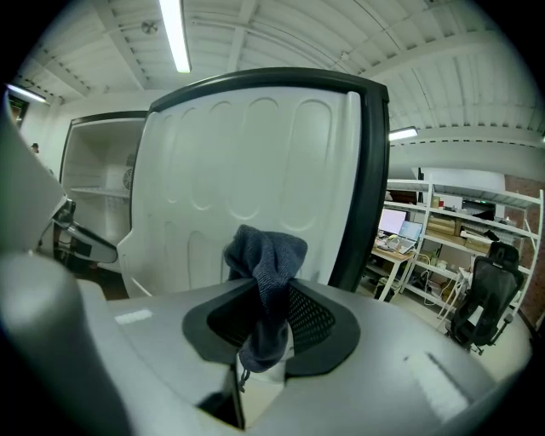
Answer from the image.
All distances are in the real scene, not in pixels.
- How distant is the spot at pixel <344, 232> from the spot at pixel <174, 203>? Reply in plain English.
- Around 8.8 inches.
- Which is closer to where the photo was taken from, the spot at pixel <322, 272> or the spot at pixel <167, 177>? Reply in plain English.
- The spot at pixel <322, 272>.
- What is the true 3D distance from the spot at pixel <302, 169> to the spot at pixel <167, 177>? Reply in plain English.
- The distance is about 7.9 inches.
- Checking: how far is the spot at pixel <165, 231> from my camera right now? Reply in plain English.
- I'd estimate 6.8 inches.
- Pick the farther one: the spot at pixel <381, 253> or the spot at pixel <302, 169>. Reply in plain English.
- Looks like the spot at pixel <381, 253>.
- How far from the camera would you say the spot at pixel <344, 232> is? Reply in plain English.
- It's about 4.6 inches away.
